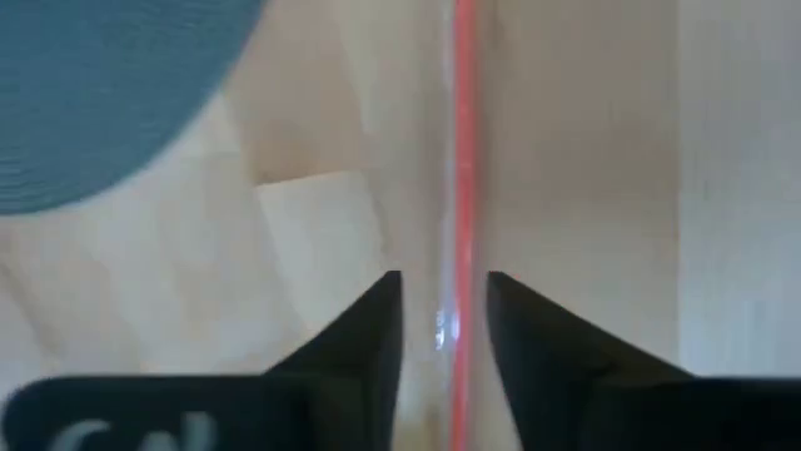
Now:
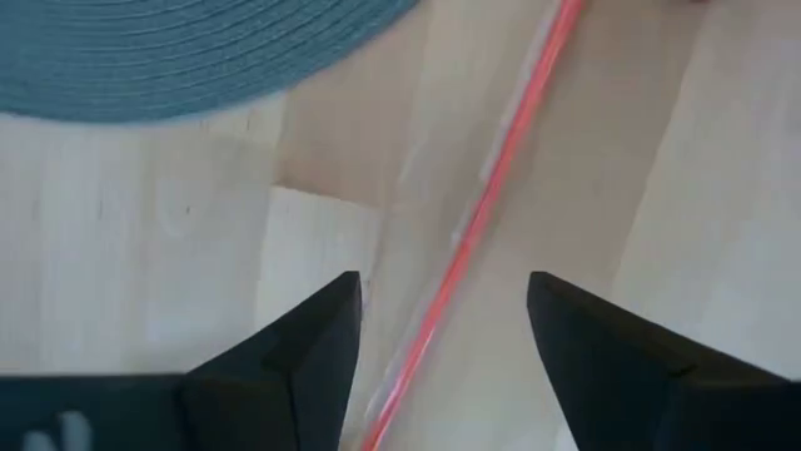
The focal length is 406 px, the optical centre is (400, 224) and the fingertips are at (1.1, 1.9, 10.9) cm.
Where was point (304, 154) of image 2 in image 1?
[268, 144]
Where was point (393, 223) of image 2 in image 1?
[380, 174]
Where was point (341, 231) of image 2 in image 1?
[335, 204]
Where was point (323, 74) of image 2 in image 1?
[245, 54]
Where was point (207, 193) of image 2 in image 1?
[204, 218]
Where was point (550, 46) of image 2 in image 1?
out of view
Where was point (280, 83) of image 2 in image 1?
[213, 83]
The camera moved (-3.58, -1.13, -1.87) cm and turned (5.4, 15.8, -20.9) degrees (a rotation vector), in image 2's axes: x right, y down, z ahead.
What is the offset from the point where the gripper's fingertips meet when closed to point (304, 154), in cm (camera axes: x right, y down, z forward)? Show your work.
Same point in image 1: (268, 144)
Lens distortion: small
With the camera's turn undone = (268, 144) rotated by (-5.4, -15.8, 20.9) degrees = (172, 107)
Parallax in x = 172 - 304 = -132 px
Pixels from centre = 172 - 400 = -228 px
Depth = (focal length * move right - pixels from centre * move ahead) / parallax = (406 * (-3.58) - (-228) * (-1.87)) / (-132) = (-1453.48 - 426.36) / (-132) = -1879.84 / (-132) = 14.2 cm
Right of the camera = (x - centre x) * depth / focal length = (304 - 400) * 14.2 / 406 = -3.4 cm
Down from the camera = (y - centre y) * depth / focal length = (154 - 224) * 14.2 / 406 = -2.4 cm
Offset = (right, down, depth) - fingertips = (-3.4, -2.4, 14.2) - (1.1, 1.9, 10.9) = (-4.5, -4.3, 3.3) cm
Is that point where the fingertips would close? no
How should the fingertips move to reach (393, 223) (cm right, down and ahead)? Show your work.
Same point in image 1: (380, 174)
Lens distortion: small
With the camera's turn undone = (380, 174) rotated by (-5.4, -15.8, 20.9) degrees = (280, 186)
Parallax in x = 280 - 393 = -113 px
Pixels from centre = 280 - 400 = -120 px
Depth = (focal length * move right - pixels from centre * move ahead) / parallax = (406 * (-3.58) - (-120) * (-1.87)) / (-113) = (-1453.48 - 224.4) / (-113) = -1677.88 / (-113) = 14.8 cm
Right of the camera = (x - centre x) * depth / focal length = (393 - 400) * 14.8 / 406 = -0.3 cm
Down from the camera = (y - centre y) * depth / focal length = (223 - 224) * 14.8 / 406 = 0.0 cm
Offset = (right, down, depth) - fingertips = (-0.3, 0.0, 14.8) - (1.1, 1.9, 10.9) = (-1.4, -1.9, 3.9) cm
Is that point where the fingertips would close? no
